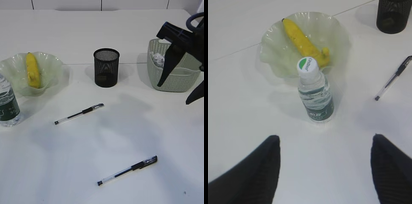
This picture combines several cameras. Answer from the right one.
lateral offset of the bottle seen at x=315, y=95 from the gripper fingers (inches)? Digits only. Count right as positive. -0.5
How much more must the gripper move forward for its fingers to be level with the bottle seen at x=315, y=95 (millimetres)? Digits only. 230
